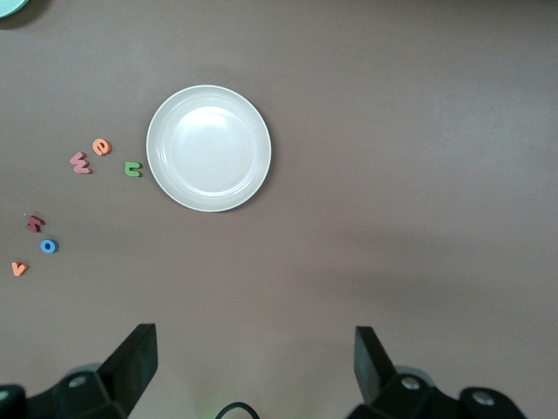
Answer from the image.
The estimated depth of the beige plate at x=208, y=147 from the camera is 55 centimeters.
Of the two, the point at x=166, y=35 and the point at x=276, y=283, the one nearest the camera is the point at x=166, y=35.
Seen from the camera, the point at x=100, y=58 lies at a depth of 53 centimeters.
